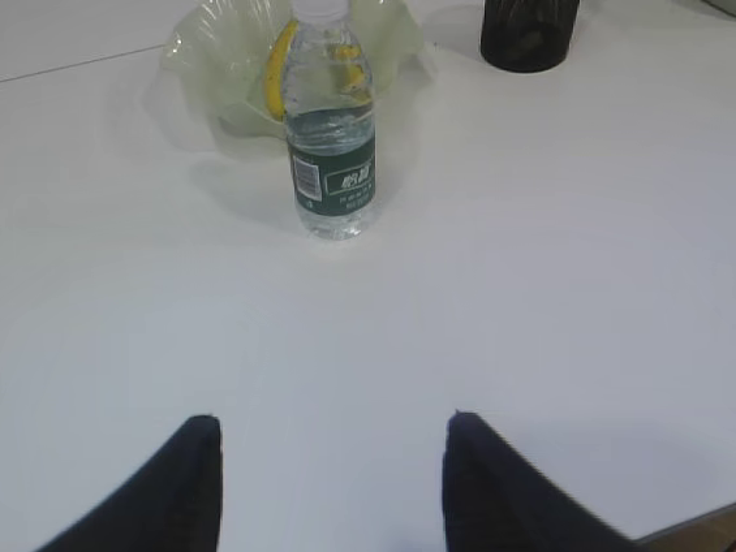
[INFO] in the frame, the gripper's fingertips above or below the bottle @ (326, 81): Below.
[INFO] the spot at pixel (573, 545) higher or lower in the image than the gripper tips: Lower.
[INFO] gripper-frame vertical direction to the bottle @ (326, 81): Up.
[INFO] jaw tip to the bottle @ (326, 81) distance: 30.1 centimetres.
